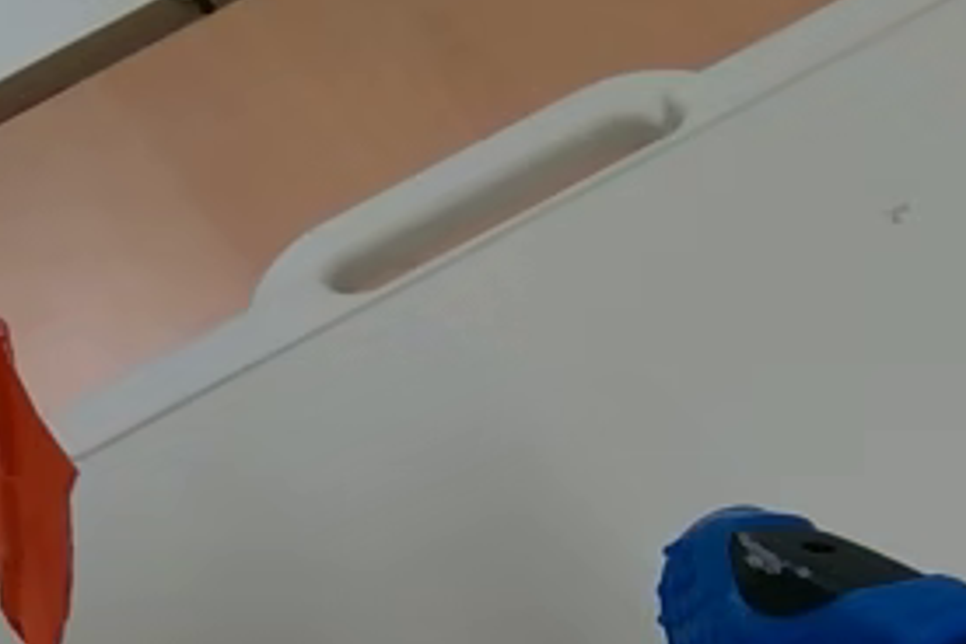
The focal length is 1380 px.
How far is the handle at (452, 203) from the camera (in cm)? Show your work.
True size ≈ 13.2 cm
Edges: (254, 307), (698, 75)
Size in the image = √((698 - 254)² + (307 - 75)²) = 501 px
Depth = focal length · true size / size in the image = 1380 · 13.2 / 501 = 36.4 cm
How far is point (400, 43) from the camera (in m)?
0.75
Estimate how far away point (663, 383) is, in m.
0.31
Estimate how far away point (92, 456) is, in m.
0.34
